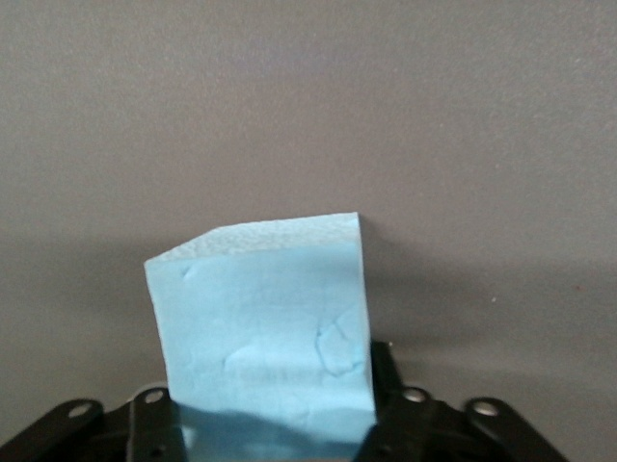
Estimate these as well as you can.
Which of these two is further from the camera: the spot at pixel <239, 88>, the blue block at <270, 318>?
spot at pixel <239, 88>
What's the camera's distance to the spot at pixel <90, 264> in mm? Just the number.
171
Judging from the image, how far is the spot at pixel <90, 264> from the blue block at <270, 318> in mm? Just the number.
113
